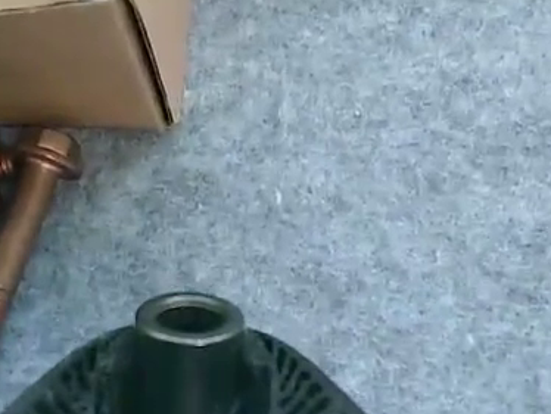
1. From the camera, how far is the upright black sleeve at (180, 395)?
a: 10.9 centimetres
b: 6.7 centimetres
a
2. Which one's nearer, point (395, 267) or point (99, 43)?
a: point (99, 43)
b: point (395, 267)
a
3. Is point (374, 348) nearer the camera than point (161, 348), or is it the reverse?
a: point (161, 348)
b: point (374, 348)
a
4. Check: point (293, 316) nearer than 10 centimetres to camera?
a: No
b: Yes
a
5. Estimate depth: point (148, 156).
a: 3.3 centimetres
b: 5.9 centimetres
c: 10.6 centimetres
d: 18.8 centimetres
d
6. How far off is point (472, 40) from whoever took this picture?
a: 72.2 centimetres
b: 20.0 centimetres
c: 37.9 centimetres
b
7. How much distance lies between point (148, 156) and the upright black sleeve at (180, 395), point to point?
a: 19.4 centimetres
b: 9.3 centimetres
b
